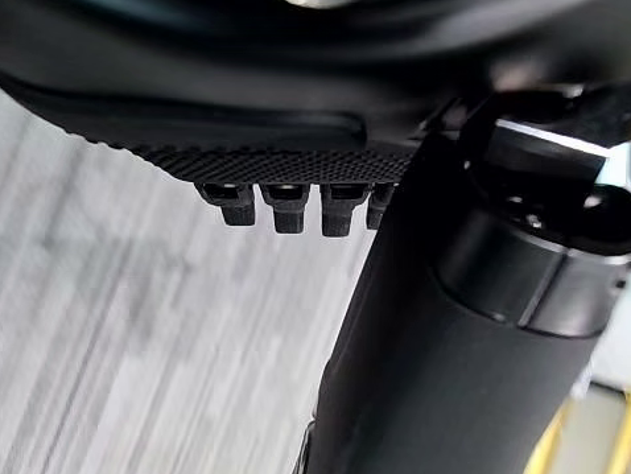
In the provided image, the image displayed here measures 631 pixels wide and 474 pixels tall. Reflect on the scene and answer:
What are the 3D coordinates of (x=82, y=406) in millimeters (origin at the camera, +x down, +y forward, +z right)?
(271, 626, -373)

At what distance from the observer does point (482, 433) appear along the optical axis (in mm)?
70

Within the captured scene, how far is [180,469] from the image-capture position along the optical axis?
781 millimetres

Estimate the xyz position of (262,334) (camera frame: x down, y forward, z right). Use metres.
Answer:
(0.219, 0.878, -0.119)

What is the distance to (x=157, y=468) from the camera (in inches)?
29.28

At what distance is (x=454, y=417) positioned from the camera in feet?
0.227

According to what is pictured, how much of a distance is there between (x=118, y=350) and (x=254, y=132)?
27.54 inches

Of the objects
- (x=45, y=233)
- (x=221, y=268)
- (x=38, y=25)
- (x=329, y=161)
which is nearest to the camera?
(x=38, y=25)

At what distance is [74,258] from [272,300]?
1.332 ft

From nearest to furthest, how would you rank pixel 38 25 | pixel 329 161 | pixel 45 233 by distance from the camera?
pixel 38 25, pixel 329 161, pixel 45 233

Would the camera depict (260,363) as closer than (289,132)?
No

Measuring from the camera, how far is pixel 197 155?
82 millimetres

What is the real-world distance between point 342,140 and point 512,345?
0.042 metres

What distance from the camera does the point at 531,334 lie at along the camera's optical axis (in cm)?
6.1

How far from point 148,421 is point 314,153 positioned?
0.790 metres

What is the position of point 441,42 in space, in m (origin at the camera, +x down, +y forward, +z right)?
(-0.022, 0.048, 0.015)

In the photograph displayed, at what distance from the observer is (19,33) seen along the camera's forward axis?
1.96 inches

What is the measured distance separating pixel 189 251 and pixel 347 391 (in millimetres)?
675

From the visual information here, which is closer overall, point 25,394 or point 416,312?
point 416,312

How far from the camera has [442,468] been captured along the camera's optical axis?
74 millimetres

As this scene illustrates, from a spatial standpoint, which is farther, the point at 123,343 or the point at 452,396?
the point at 123,343

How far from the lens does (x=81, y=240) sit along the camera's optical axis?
23.17 inches
